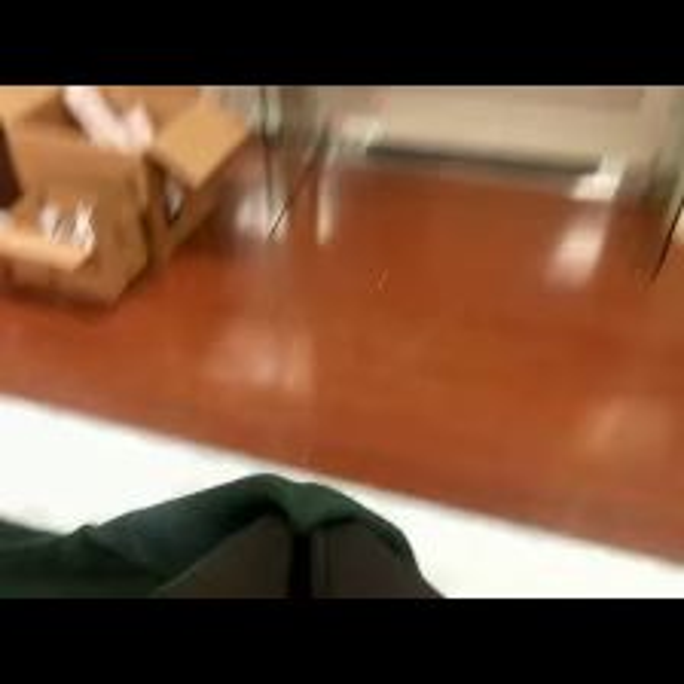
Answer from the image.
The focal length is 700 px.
- Pixel <254, 248> — depth?
Options: 2.34 m | 1.30 m
- 1.30 m
- Is the distance from the camera to pixel <532, 203> smaller than the distance from the camera to pixel <41, 450>?
Options: No | Yes
- No
- In this picture, how far from the camera is pixel <325, 309>?
Options: 5.35 m | 2.49 m | 0.54 m | 1.15 m
- 1.15 m
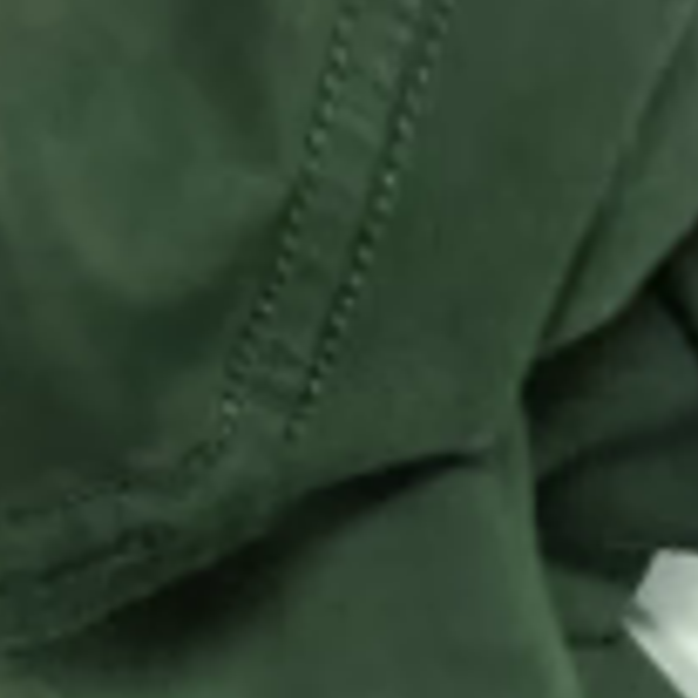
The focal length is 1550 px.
- Pixel <647, 145> — depth?
Options: 0.16 m | 0.02 m | 0.08 m | 0.04 m
- 0.16 m
- Is the distance from the camera to pixel <653, 166> smaller than the distance from the camera to pixel <694, 606>?
Options: No | Yes
- Yes
- In this picture, how far from the camera is pixel <633, 416>?
Options: 0.17 m | 0.12 m
- 0.17 m
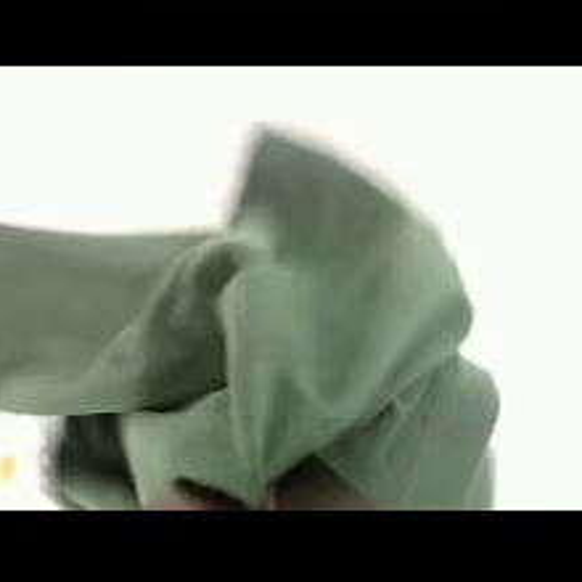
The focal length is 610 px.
- Pixel <501, 133> — depth?
Options: 0.40 m | 0.26 m
- 0.40 m
- Is the distance from the camera to pixel <133, 228> smaller than the distance from the camera to pixel <453, 242>?
Options: No | Yes
- No
- In this picture, how far from the camera is pixel <480, 332>?
Options: 0.18 m | 0.39 m
- 0.39 m
